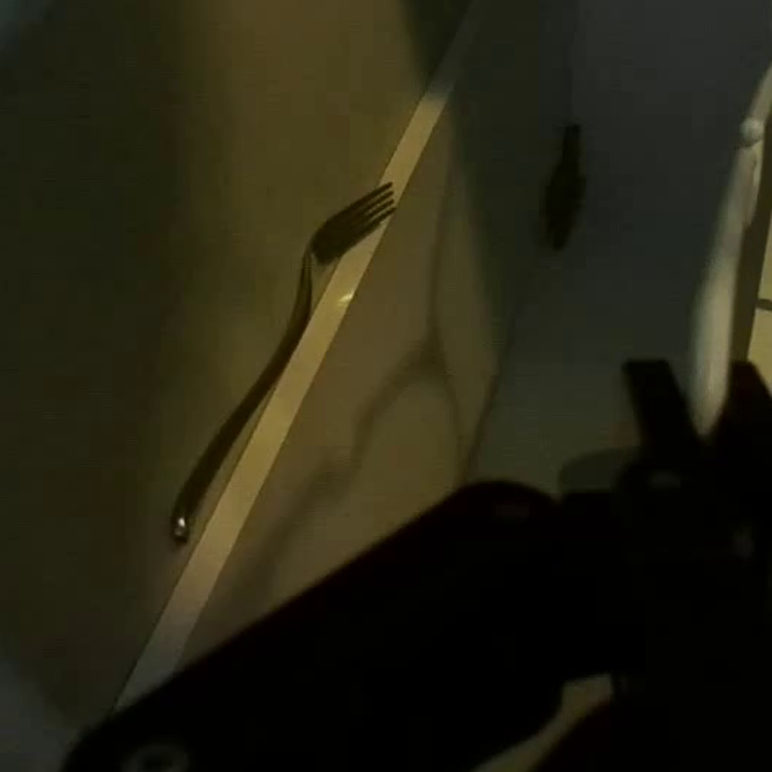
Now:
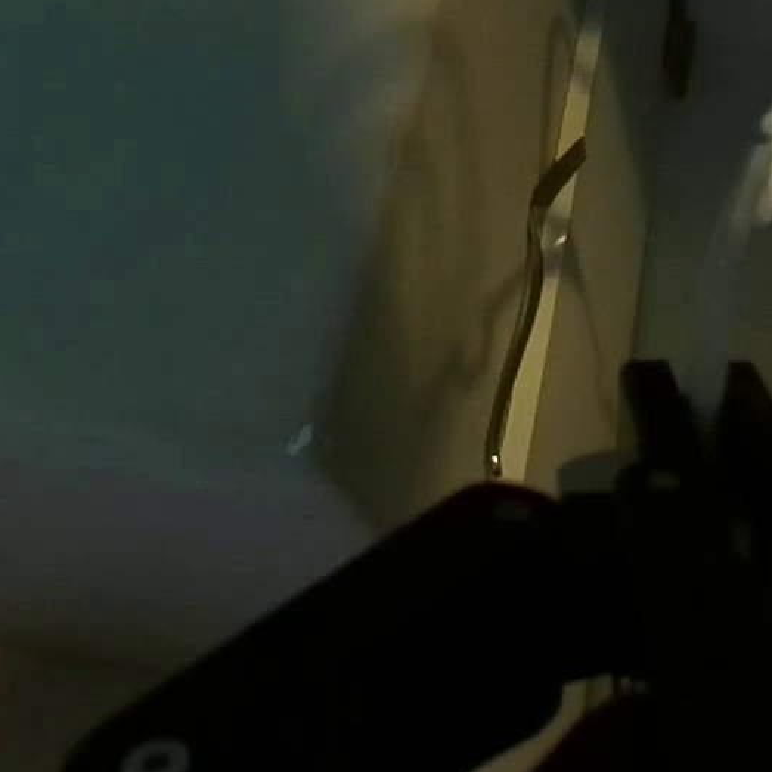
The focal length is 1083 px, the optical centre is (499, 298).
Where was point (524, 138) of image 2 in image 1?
[311, 152]
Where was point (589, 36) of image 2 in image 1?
[434, 97]
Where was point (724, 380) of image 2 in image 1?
on the gripper
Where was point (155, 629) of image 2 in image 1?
out of view
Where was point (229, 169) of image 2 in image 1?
out of view
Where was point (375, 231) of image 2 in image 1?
out of view
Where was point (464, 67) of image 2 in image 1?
out of view
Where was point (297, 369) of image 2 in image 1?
out of view
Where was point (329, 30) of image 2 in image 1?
out of view
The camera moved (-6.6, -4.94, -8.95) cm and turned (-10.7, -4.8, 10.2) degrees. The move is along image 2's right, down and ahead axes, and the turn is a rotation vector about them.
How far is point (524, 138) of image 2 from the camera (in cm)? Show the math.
Match in image 1: (311, 152)
Lens distortion: small
Without the rotation = (311, 152) rotated by (10.7, 4.8, -10.2) degrees = (356, -28)
Shift in x = 356 − 524 = -168 px
Pixels from centre = 356 − 499 = -143 px
Depth = (focal length × move right − pixels from centre × move ahead) ÷ shift = (1083 × (-6.6) − (-143) × (-8.95)) ÷ (-168) = (-7147.8 − 1279.85) ÷ (-168) = -8427.65 ÷ (-168) = 50.2 cm
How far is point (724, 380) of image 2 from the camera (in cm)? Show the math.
Match in image 1: it moves with the camera, so can't triangulate
Depth by eye ≈ 16.0 cm
